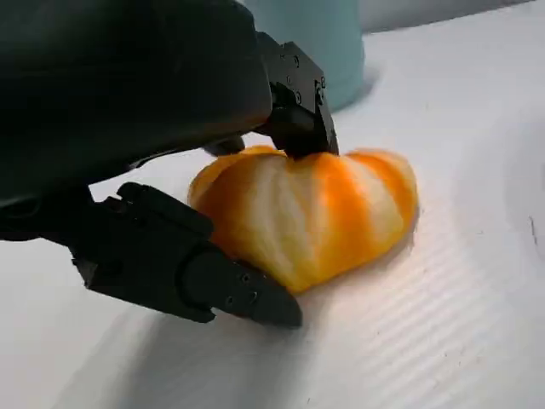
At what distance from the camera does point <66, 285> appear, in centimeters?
Approximately 20.3 cm
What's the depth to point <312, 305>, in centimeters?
Approximately 13.5 cm
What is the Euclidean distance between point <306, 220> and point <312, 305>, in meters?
Approximately 0.037 m
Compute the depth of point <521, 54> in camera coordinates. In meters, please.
Approximately 0.217 m
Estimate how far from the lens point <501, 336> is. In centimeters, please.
Approximately 10.3 cm
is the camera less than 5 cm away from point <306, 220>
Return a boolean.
False
